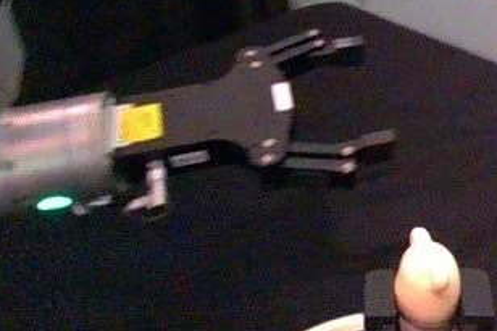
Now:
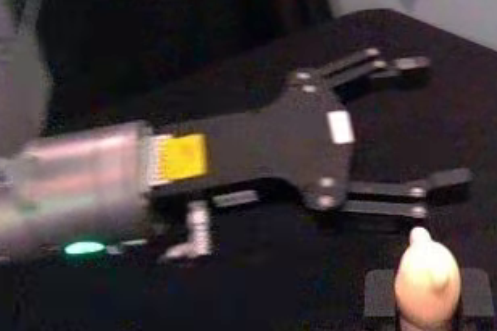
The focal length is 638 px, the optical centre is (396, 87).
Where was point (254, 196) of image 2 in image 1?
[205, 156]
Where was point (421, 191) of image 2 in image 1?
[353, 149]
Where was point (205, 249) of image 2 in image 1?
[162, 200]
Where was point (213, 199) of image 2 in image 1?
[169, 159]
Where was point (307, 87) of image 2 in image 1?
[253, 63]
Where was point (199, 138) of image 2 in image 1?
[156, 106]
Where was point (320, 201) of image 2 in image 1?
[263, 159]
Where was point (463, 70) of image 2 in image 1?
[408, 57]
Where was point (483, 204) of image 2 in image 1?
[418, 175]
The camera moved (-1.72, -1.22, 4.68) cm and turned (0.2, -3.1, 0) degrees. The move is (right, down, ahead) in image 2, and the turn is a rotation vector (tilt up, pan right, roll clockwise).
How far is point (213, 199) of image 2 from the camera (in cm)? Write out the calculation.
Same point in image 1: (169, 159)
Lens distortion: small
With the camera's turn undone = (169, 159) rotated by (-0.2, 3.1, 0) degrees = (207, 160)
Disparity in y = 160 - 199 = -39 px
Pixels from centre = 160 - 87 = 73 px
Depth = (focal length · move down - pixels from centre · move ahead) / disparity = (638 · (-1.22) - 73 · 4.68) / (-39) = (-778.36 - 341.64) / (-39) = -1120 / (-39) = 28.7 cm
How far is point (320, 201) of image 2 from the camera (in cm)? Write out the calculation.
Same point in image 1: (263, 159)
Lens distortion: small
With the camera's turn undone = (263, 159) rotated by (-0.2, 3.1, 0) degrees = (299, 161)
Disparity in y = 161 - 201 = -40 px
Pixels from centre = 161 - 87 = 74 px
Depth = (focal length · move down - pixels from centre · move ahead) / disparity = (638 · (-1.22) - 74 · 4.68) / (-40) = (-778.36 - 346.32) / (-40) = -1124.68 / (-40) = 28.1 cm
